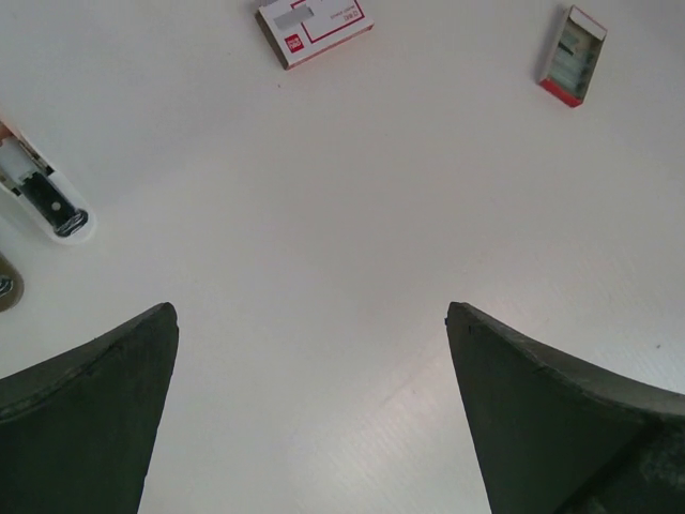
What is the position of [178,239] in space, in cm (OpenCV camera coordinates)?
(-9.8, -1.0, 27.1)

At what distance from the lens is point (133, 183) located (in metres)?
0.264

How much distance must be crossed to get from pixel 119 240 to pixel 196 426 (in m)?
0.119

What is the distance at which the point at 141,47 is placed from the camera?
0.881 ft

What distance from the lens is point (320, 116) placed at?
30.3cm

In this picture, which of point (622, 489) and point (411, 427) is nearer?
point (622, 489)

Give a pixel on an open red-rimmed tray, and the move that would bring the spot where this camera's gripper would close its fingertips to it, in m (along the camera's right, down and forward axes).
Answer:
[574, 55], offset (0.191, -0.177, 0.222)

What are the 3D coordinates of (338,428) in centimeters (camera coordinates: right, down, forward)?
(-0.3, 11.1, 29.9)

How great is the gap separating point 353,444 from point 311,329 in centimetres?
8.2

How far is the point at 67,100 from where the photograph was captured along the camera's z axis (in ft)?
0.833

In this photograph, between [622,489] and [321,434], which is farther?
[321,434]

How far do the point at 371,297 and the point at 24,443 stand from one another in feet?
0.823

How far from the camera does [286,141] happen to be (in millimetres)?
295

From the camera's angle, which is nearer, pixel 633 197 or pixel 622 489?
pixel 622 489

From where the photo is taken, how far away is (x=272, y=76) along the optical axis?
0.293m

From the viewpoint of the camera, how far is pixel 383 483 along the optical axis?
1.007 ft

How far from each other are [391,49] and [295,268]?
0.165 metres

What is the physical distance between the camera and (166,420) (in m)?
0.264
